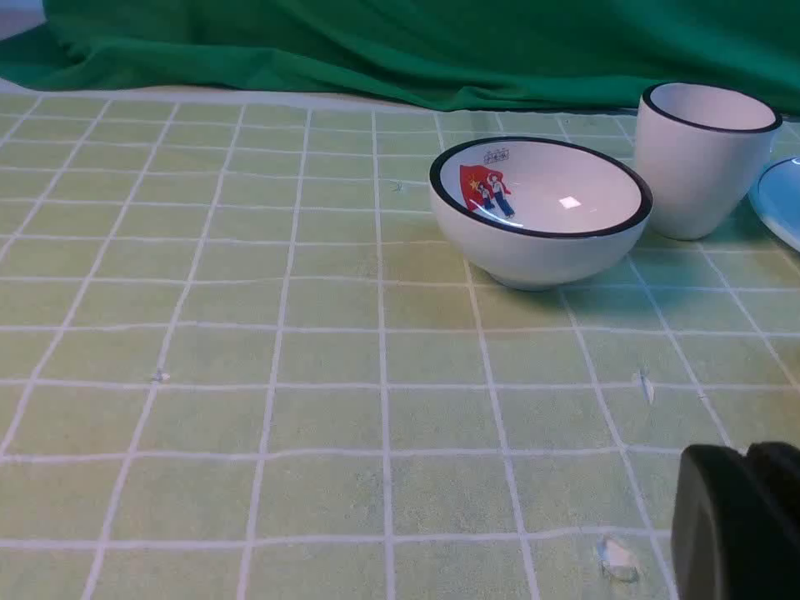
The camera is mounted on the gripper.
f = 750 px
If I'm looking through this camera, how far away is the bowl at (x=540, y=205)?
43 centimeters

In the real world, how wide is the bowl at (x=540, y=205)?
10 centimeters

